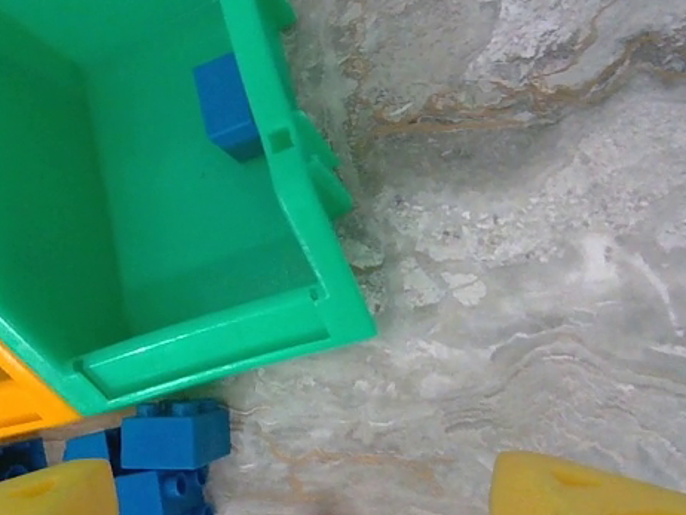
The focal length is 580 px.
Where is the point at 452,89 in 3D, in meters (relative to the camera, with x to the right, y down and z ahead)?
(0.043, -0.066, 0.234)

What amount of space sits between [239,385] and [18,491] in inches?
6.52

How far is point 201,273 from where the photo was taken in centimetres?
24.5

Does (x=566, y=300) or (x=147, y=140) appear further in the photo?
(x=147, y=140)

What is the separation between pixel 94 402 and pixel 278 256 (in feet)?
0.299

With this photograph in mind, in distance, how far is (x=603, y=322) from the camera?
0.685 feet

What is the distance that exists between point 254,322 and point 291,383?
4.9 cm

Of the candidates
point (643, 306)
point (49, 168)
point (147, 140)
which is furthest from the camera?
point (147, 140)

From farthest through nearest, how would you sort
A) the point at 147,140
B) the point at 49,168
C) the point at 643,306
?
the point at 147,140
the point at 49,168
the point at 643,306

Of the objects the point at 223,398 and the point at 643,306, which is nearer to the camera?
the point at 643,306

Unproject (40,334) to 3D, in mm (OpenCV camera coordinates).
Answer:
(-106, 27, 194)

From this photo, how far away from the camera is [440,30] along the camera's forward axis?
23.8cm

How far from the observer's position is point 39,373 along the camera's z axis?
19.9cm

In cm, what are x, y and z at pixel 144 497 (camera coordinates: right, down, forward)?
(-7.4, 9.0, 20.9)

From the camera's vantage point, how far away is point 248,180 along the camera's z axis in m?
0.246

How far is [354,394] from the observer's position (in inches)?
8.92

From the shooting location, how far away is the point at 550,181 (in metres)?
0.220

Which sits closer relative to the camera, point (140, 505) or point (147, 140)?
point (140, 505)

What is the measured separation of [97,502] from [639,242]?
193mm

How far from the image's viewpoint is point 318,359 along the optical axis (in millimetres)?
232

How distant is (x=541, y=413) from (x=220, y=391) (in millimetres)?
125

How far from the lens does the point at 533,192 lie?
0.725 feet

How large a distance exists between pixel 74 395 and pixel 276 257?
0.094 metres
